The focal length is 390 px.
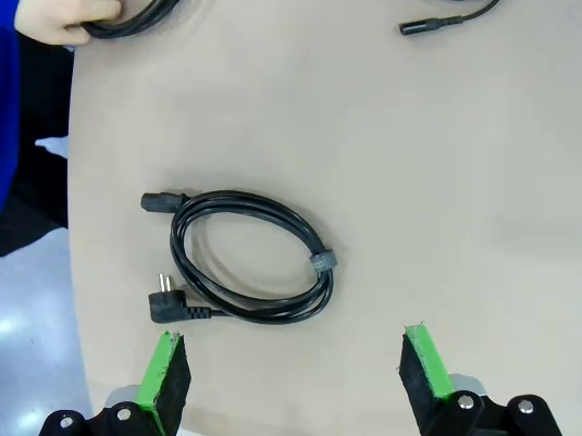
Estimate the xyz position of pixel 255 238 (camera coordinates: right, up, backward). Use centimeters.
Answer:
(-3.2, -1.8, -35.3)

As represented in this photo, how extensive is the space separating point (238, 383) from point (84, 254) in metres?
0.224

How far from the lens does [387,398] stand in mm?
337

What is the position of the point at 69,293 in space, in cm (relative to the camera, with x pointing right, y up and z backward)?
(-97.5, -31.9, -152.4)

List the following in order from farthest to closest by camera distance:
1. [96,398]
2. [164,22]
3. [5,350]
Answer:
[5,350] > [96,398] > [164,22]

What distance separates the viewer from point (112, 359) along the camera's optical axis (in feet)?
1.351

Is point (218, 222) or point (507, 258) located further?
point (218, 222)

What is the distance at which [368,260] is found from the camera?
0.330 meters

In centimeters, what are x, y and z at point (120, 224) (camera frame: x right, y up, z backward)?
(-17.9, -0.5, -38.8)

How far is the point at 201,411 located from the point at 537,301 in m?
0.357

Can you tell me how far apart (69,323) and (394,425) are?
165.8cm

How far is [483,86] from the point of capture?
0.961ft

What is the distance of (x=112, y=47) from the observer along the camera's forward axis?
373 mm

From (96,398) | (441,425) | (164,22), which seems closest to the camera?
(441,425)

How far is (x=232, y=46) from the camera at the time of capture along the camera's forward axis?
0.341m

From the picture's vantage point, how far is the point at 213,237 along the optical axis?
36.2 centimetres

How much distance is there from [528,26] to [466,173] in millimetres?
151

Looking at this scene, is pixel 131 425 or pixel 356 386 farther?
pixel 356 386

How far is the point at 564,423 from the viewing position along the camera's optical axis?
0.296m

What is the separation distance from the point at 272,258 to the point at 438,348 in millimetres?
171

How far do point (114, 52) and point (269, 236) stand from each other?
10.29 inches

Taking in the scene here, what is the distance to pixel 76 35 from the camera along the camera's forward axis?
0.351 m
